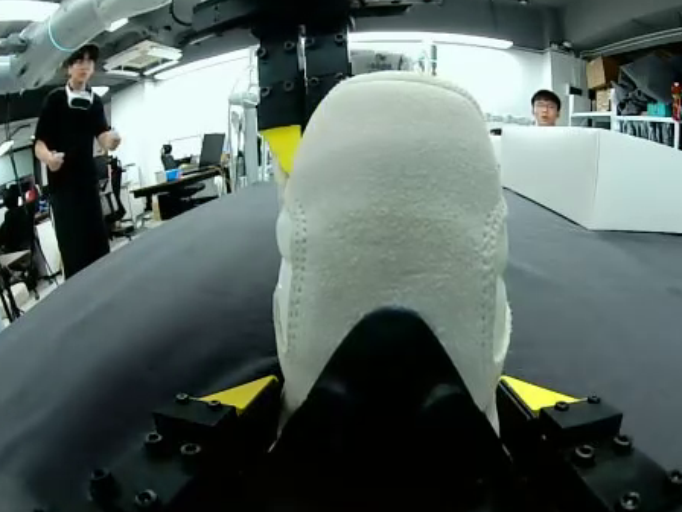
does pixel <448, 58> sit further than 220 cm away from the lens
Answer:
Yes
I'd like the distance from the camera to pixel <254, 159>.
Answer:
209 cm, roughly.
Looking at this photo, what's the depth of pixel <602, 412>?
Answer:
About 5 cm.
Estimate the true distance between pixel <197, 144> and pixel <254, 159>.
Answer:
~352 cm
